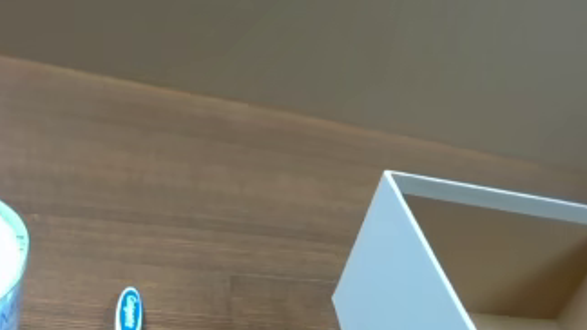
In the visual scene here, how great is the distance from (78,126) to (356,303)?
0.28 meters

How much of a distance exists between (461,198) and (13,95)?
38.0cm

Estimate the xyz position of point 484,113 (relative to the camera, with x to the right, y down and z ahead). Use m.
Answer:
(0.221, -0.059, 0.675)

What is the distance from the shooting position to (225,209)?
0.45 metres

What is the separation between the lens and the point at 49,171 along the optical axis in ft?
1.40

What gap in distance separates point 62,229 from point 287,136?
10.25 inches

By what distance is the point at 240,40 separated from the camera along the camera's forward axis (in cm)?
59.3

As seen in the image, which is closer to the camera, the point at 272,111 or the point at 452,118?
the point at 272,111

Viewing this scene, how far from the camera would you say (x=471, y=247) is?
38.0 cm

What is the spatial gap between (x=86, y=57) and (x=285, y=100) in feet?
0.67

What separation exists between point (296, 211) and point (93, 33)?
0.886ft

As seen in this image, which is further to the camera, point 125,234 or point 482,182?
point 482,182

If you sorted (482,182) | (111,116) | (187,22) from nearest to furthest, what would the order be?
(111,116) < (187,22) < (482,182)

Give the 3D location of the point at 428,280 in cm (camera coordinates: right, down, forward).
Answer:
(6.4, 5.5, 27.6)

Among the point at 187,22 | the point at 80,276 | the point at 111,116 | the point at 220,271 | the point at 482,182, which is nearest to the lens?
the point at 80,276

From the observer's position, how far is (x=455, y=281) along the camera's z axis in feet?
1.30

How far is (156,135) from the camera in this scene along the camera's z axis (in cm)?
51.6

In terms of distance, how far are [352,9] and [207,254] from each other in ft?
1.03

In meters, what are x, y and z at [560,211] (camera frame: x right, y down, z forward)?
(0.175, 0.030, 0.379)

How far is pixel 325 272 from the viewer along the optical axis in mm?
411

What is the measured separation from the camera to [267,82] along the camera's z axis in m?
0.62

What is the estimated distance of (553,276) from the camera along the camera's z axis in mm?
407

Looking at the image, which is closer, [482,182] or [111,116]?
[111,116]
